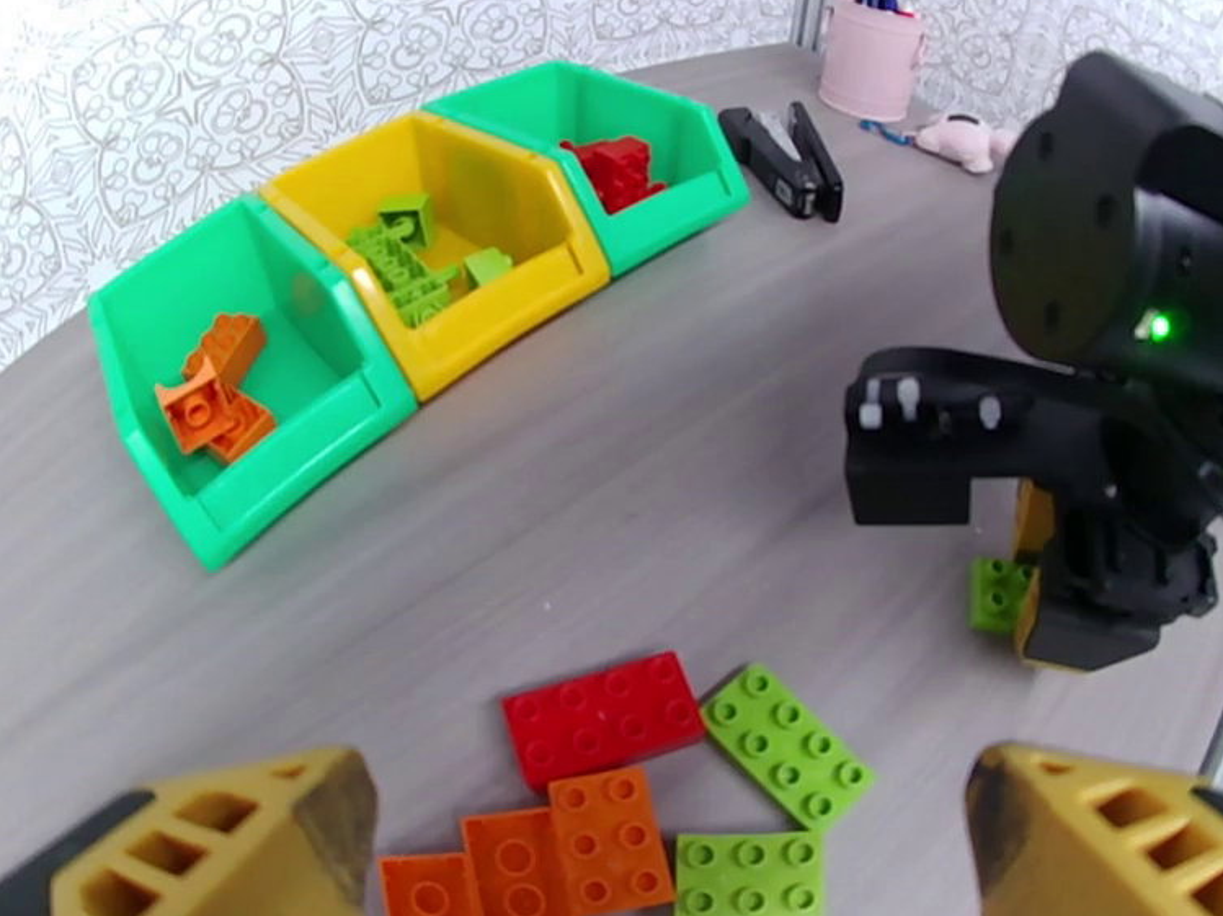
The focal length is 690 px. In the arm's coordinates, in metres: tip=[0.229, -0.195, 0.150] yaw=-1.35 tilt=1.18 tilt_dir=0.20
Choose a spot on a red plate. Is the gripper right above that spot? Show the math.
Red plate: at (601, 719)
Where the gripper would land: (642, 873)
Gap right in the image ≈ -0.014 m
Gap up in the image ≈ 0.054 m
Image right, in the arm's axes = (cos(yaw), sin(yaw)) = (cos(-1.35), sin(-1.35)) = (0.219, -0.976)
Image up, in the arm's axes = (-sin(yaw), cos(yaw)) = (0.976, 0.219)
Move = gap right × image right + gap up × image up = -0.014 × (0.219, -0.976) + 0.054 × (0.976, 0.219) = (0.050, 0.025) m
Target = tip + move = (0.229, -0.195) + (0.050, 0.025) = (0.279, -0.170) m
Length of the move = √(0.050² + 0.025²) = 0.056 m
Lined up (within 0.02 m)? 0.056 ≥ 0.02, so no
